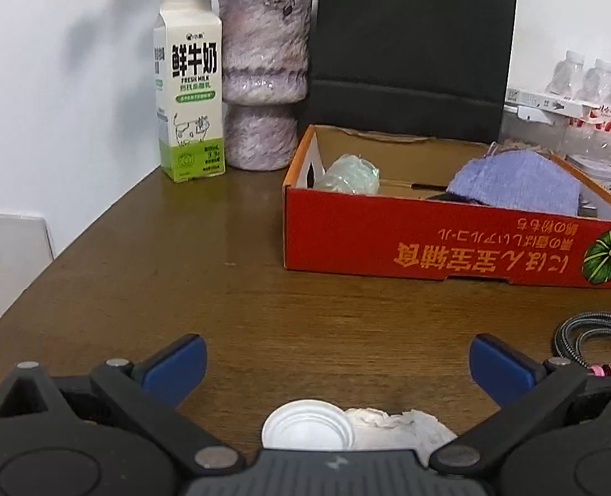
Question: Work out how far the spot at 478,196 is from the camera's viewpoint. Give it in cm.
Answer: Around 36.9 centimetres.

Question: Quick one: depth of the spot at 428,289? Give it in cm.
Answer: Around 31.3 centimetres.

Question: I'm wondering how far the spot at 478,196 is from the spot at 266,66. Give it in cm.
Answer: Around 29.3 centimetres.

Question: The spot at 201,27 — depth? Give it in cm.
Answer: Around 43.1 centimetres.

Question: Depth reading at the spot at 189,11? Give it in cm.
Answer: Around 43.5 centimetres.

